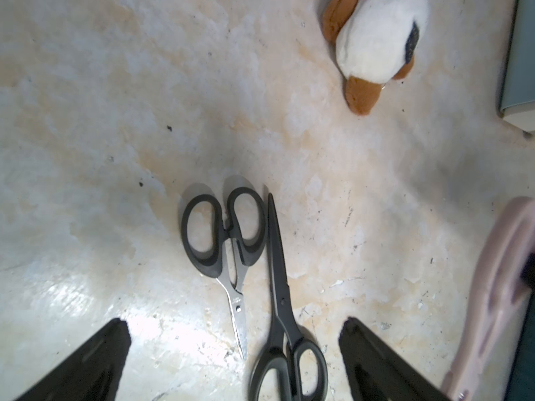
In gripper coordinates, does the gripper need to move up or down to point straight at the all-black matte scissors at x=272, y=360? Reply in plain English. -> In the end effector's frame, the vertical direction toward the all-black matte scissors at x=272, y=360 is down.
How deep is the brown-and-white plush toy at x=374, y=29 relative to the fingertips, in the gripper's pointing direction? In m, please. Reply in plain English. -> Measured along the approach axis, the fingertips are short of the brown-and-white plush toy at x=374, y=29 by 0.114 metres.
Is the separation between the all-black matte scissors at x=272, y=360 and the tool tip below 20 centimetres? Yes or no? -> Yes.
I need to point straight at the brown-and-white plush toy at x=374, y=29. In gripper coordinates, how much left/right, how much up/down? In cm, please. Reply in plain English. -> To line the gripper up with the brown-and-white plush toy at x=374, y=29 in its own frame, it should move 8.7 centimetres to the right and 11.5 centimetres up.
